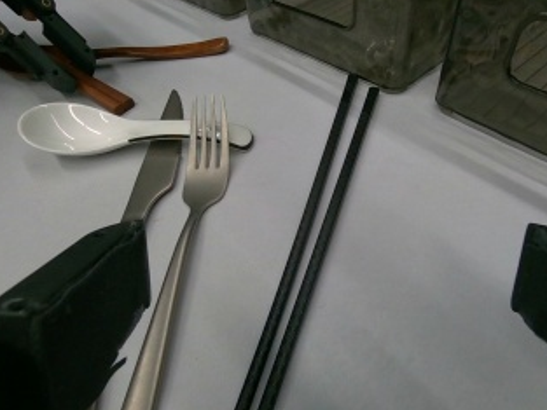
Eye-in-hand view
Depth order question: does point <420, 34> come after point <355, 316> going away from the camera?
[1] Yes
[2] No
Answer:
[1] Yes
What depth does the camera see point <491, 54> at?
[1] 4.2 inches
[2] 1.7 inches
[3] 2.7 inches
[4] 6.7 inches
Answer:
[4] 6.7 inches
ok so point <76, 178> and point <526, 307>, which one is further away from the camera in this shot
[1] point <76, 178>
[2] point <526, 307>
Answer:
[1] point <76, 178>
